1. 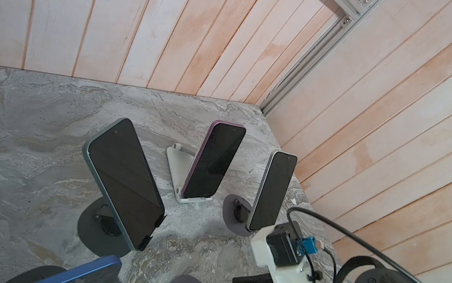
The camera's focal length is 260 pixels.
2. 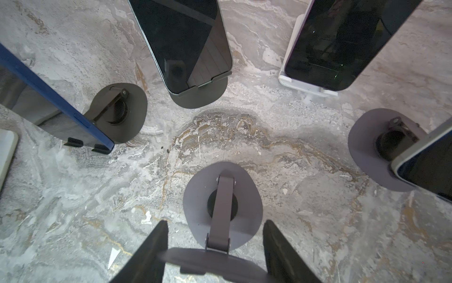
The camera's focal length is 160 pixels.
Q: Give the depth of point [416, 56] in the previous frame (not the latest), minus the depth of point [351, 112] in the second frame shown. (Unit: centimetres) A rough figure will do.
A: 39 centimetres.
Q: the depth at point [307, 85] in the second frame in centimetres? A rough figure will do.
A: About 19 centimetres.
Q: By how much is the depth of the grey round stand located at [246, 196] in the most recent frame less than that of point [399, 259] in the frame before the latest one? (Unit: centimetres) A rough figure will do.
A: 44 centimetres.
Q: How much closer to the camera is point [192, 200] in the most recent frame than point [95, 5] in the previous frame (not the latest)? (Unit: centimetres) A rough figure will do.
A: 25 centimetres.
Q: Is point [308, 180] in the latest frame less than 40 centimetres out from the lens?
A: Yes.
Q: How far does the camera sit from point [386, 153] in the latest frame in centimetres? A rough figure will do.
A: About 17 centimetres.
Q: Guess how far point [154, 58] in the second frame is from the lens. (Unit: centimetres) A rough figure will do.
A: About 14 centimetres.
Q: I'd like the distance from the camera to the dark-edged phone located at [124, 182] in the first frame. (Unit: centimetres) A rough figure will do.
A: About 31 centimetres.
